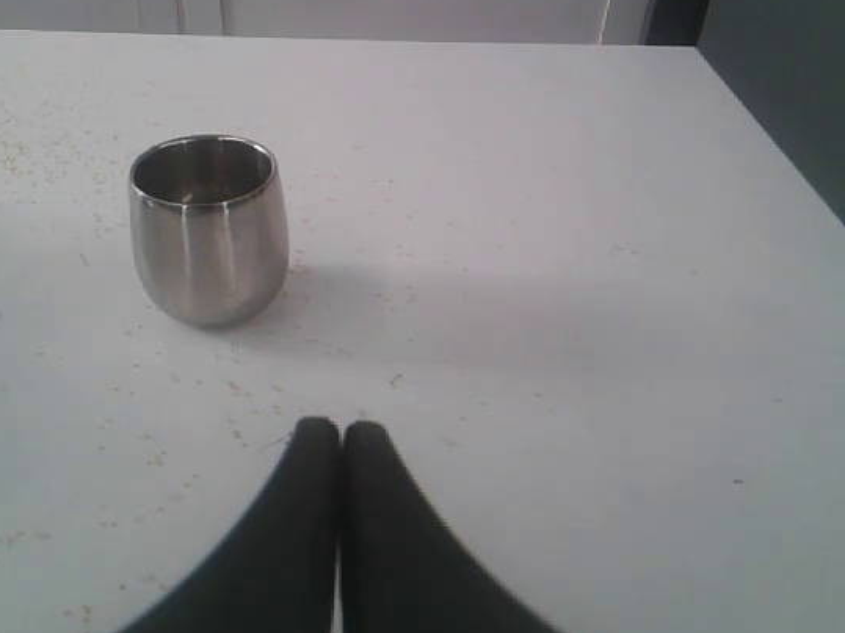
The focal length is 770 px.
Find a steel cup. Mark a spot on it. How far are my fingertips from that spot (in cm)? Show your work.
Where the fingertips would meet: at (337, 474), depth ≈ 12.0 cm
Steel cup: at (206, 231), depth ≈ 35.1 cm
Ahead = object depth - fingertip depth = 35.1 - 12.0 = 23.1 cm
Right of the fingertips ≈ -6.1 cm
Down from the fingertips ≈ -4.9 cm
Straight-line distance = sqrt(ahead^2 + right^2 + down^2) = sqrt(23.1^2 + (-6.1)^2 + (-4.9)^2) = 24.4 cm
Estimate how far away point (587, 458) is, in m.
0.324
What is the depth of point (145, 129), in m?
0.569
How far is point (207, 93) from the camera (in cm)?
62.1
